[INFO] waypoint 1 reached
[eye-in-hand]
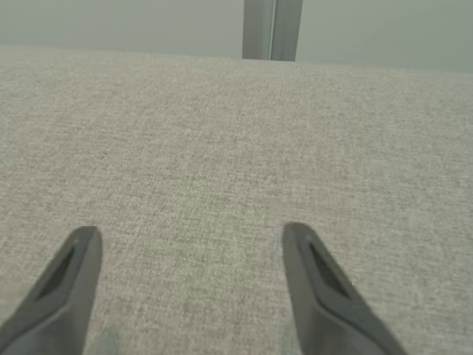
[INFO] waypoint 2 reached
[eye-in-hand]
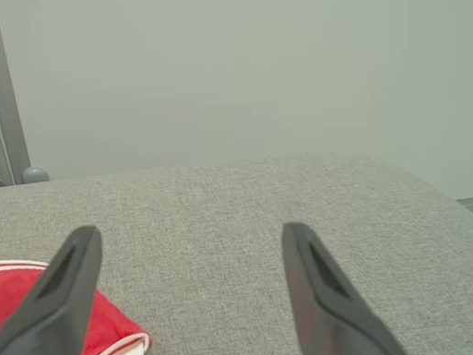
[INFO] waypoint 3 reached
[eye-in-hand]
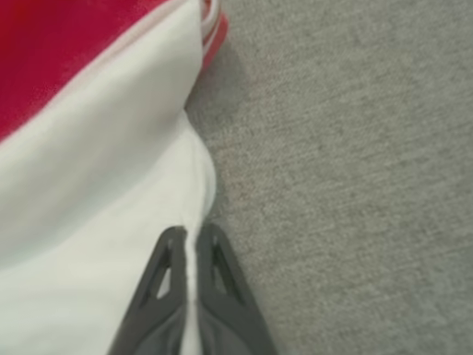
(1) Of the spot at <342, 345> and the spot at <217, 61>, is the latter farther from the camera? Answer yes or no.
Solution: yes
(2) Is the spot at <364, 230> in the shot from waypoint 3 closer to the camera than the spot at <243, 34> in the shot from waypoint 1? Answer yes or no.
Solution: yes
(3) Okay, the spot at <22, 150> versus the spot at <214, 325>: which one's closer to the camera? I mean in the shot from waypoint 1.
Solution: the spot at <214, 325>
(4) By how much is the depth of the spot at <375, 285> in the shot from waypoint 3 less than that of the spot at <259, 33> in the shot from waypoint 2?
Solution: 60.3cm
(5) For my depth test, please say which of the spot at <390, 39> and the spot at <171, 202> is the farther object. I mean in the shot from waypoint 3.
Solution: the spot at <390, 39>
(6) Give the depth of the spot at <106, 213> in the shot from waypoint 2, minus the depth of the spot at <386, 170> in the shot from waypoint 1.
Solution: 15.7cm
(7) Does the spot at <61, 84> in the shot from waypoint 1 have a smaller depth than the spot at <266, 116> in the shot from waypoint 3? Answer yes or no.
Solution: no
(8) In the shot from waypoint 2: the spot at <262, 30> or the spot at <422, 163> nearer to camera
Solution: the spot at <262, 30>
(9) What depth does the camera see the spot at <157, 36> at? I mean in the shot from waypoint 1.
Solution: approximately 62.2cm
